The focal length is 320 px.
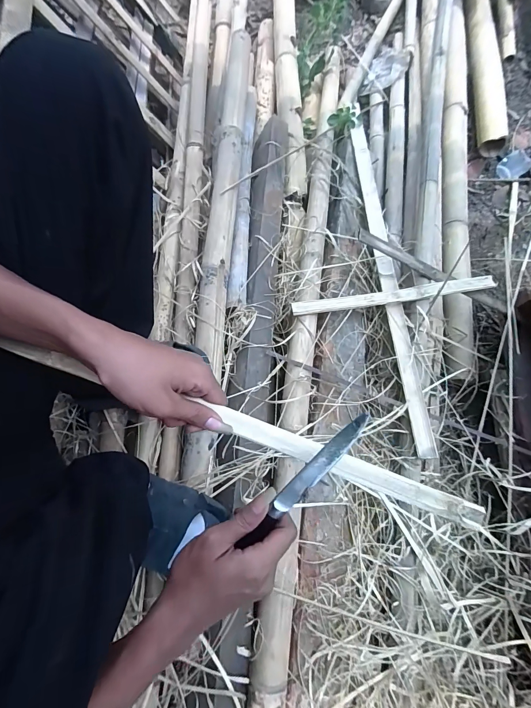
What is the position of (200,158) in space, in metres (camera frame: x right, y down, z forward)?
(-0.145, -0.438, 0.725)

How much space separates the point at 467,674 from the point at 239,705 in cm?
44.8

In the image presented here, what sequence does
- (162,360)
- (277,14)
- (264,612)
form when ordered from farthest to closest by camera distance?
1. (277,14)
2. (264,612)
3. (162,360)

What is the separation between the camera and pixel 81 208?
0.30 m

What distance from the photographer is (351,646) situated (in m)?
0.46

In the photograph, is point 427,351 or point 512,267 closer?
point 427,351

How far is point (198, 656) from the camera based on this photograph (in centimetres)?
43.4

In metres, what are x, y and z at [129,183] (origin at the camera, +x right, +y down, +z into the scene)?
(-0.122, -0.153, 0.291)

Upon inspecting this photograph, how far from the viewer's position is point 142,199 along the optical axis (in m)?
0.31

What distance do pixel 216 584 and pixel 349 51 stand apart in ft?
4.96

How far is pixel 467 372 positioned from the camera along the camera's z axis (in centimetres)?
78.1

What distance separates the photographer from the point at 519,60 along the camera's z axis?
1.09 m

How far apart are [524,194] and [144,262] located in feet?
3.91

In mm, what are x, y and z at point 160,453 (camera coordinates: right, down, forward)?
(-177, 168, 546)

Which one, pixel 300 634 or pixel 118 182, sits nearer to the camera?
pixel 118 182

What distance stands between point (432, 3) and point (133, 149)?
54.16 inches

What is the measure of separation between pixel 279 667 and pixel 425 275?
28.36 inches

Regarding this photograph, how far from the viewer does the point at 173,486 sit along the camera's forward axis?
0.50 m

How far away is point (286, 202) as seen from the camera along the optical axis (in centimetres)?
76.1

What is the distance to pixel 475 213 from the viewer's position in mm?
1002

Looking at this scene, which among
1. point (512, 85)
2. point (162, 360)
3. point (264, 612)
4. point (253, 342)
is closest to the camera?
point (162, 360)

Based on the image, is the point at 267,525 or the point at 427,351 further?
the point at 427,351

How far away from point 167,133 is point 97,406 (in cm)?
69.8
